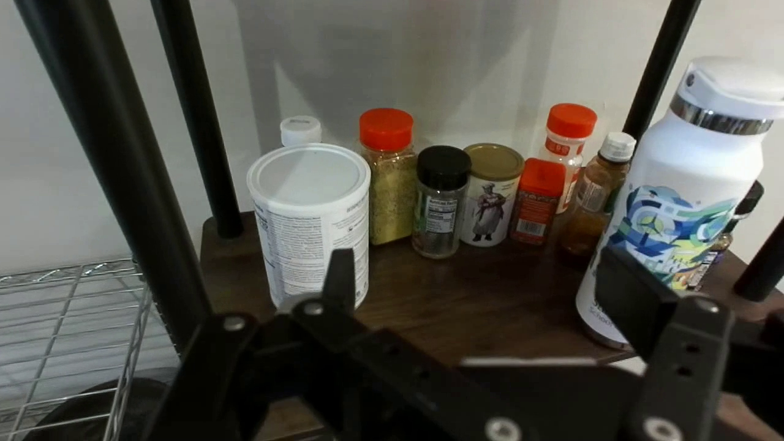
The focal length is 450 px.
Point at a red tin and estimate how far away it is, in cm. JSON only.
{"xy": [536, 205], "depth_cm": 50.1}
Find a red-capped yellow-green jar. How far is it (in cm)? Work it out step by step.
Pixel: (392, 190)
Opposite edges: (384, 108), (394, 240)
Apparent size = √((394 − 384)² + (240 − 108)²) = 132 px
Real size ≈ 15.0 cm
Distance = focal length × real size ÷ apparent size = 450 × 15.0 ÷ 132 = 51.1 cm
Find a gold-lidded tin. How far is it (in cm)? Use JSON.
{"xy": [490, 205], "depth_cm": 48.7}
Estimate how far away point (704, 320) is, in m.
0.110
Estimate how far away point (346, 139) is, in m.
0.662
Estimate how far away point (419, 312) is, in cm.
45.1
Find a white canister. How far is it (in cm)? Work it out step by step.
Pixel: (307, 245)
Opposite edges: (258, 229), (368, 223)
Apparent size = √((368 − 258)² + (229 − 223)²) = 110 px
Real size ≈ 9.3 cm
Distance = focal length × real size ÷ apparent size = 450 × 9.3 ÷ 110 = 38.0 cm
